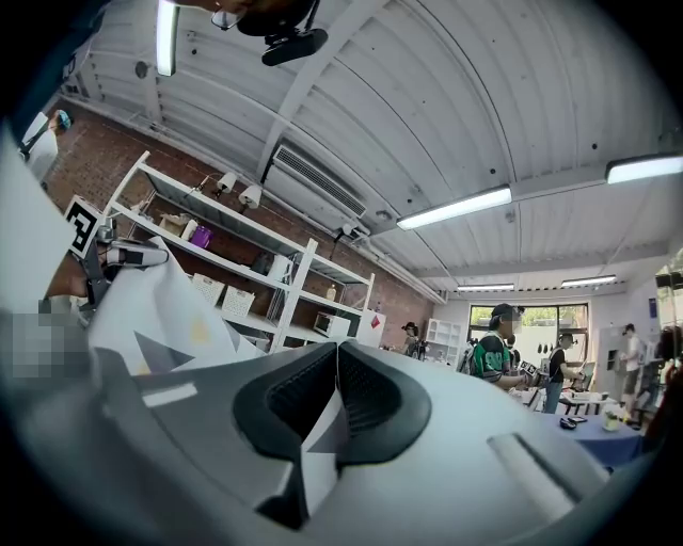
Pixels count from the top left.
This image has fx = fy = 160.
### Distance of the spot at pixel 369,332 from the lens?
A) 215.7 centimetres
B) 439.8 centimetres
A)

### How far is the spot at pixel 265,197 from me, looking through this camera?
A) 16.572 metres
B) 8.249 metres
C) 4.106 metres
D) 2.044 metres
D)

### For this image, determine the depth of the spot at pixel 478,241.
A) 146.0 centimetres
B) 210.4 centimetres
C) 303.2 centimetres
B)

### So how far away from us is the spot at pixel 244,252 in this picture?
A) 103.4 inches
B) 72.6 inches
B)

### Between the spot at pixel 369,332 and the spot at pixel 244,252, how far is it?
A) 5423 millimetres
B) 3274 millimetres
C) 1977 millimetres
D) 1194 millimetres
C)

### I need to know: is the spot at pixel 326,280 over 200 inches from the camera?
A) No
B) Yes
A)

